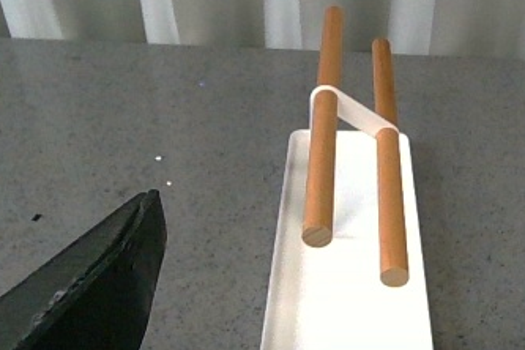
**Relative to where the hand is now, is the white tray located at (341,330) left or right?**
left

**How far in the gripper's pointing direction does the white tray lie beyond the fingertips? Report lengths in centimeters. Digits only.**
19.5

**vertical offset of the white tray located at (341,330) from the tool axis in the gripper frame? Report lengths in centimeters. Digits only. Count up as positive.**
-26.9

